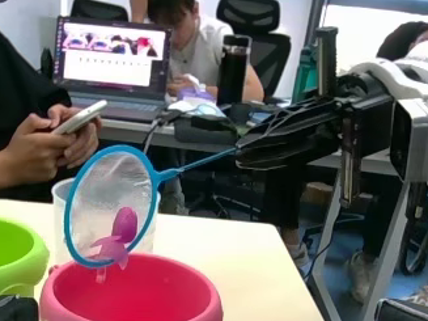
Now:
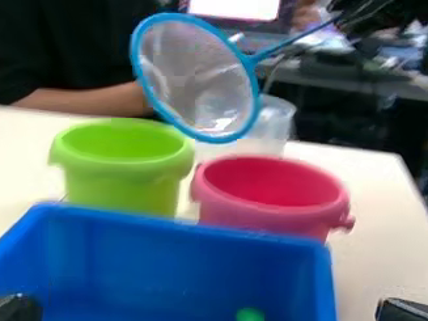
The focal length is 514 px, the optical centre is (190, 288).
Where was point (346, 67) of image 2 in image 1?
[220, 132]
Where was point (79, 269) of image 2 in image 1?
out of view
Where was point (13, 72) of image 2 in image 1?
out of view
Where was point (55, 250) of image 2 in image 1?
out of view
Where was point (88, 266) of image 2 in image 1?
out of view
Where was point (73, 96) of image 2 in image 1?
out of view
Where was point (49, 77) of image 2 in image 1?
out of view
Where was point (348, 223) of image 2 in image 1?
out of view
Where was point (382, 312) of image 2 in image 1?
on the gripper
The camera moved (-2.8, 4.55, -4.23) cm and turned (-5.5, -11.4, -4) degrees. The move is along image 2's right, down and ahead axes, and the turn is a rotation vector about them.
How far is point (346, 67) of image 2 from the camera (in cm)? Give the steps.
Same point in image 1: (220, 132)
Lens distortion: small
Corrected for the turn = (220, 132) rotated by (5.5, 11.4, 4) degrees = (342, 76)
Disparity in y = 76 - 67 = 9 px, too small to triangulate
Depth by eye ≈ 117.2 cm
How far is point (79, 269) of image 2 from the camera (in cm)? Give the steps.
Same point in image 1: out of view, so can't triangulate
Depth by eye ≈ 35.5 cm
